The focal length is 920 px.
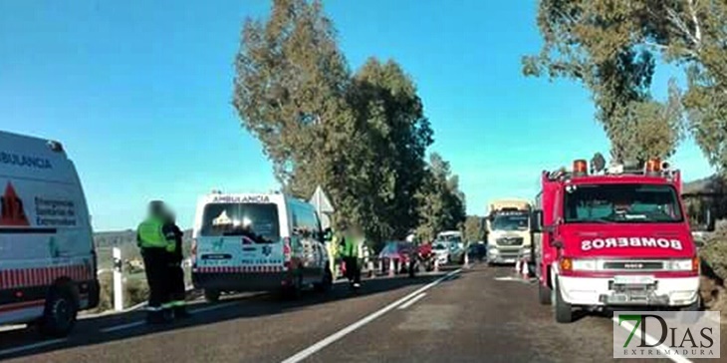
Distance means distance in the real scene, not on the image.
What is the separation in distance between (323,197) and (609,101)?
1228 cm

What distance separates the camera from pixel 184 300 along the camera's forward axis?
16.1 m

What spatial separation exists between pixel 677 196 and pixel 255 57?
30.1 metres

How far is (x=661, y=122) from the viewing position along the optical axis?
2866cm

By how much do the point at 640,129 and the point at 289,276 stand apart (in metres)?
15.7

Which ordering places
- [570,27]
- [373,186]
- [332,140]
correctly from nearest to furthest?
[570,27], [332,140], [373,186]

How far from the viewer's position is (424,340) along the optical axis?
11.9 m

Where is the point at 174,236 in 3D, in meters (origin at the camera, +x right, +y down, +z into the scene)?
(-3.20, 0.94, 15.65)

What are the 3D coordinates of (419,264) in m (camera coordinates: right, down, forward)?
(2.61, 3.86, 42.94)

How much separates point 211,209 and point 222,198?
1.08 ft

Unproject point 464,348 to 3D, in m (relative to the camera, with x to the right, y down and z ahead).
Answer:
(1.21, 2.00, 11.09)

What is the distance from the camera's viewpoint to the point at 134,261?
76.7 ft

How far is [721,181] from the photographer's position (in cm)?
3659

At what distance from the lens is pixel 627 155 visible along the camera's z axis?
109 ft

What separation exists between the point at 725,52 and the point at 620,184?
10.3 m

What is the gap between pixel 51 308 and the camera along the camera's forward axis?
12789mm

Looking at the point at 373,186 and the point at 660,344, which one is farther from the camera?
the point at 373,186

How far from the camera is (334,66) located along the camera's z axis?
41594 millimetres

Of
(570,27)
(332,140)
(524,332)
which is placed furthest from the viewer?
(332,140)

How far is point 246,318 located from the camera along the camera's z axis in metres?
15.5

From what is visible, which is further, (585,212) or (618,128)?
(618,128)

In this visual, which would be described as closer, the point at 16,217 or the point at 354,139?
the point at 16,217

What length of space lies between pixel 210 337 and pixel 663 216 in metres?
6.95
